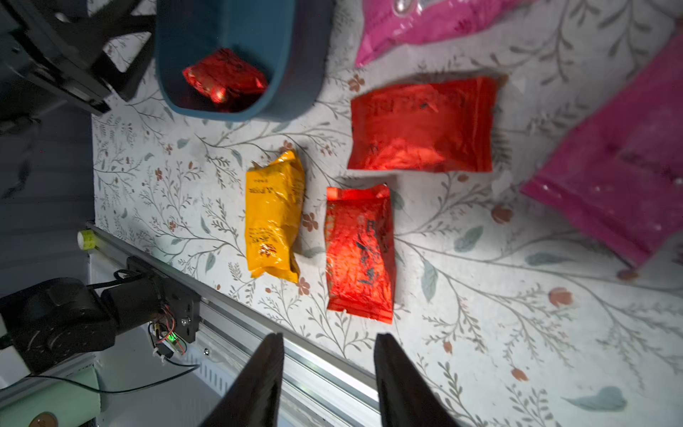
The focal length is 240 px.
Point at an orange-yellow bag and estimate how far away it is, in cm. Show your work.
Location: (276, 181)
Edges: (245, 215), (300, 216)
Span in the image = √((300 - 245)² + (216 - 215)²) = 55 px
True span ≈ 5.0 cm
Distance from the camera = focal length · true span / span in the image = 240 · 5.0 / 55 = 21.8 cm
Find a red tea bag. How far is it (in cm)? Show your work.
Location: (224, 77)
Edges: (211, 98), (240, 58)
Span in the image = √((240 - 211)² + (98 - 58)²) = 49 px
True span ≈ 4.9 cm
Distance from the camera = focal length · true span / span in the image = 240 · 4.9 / 49 = 24.0 cm
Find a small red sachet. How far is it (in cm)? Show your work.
Location: (359, 224)
Edges: (326, 256), (394, 253)
Span in the image = √((394 - 326)² + (256 - 253)²) = 68 px
True span ≈ 5.4 cm
Distance from the camera = focal length · true span / span in the image = 240 · 5.4 / 68 = 19.1 cm
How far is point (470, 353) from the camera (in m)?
0.177
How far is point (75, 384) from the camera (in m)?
0.520
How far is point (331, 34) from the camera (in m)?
0.210
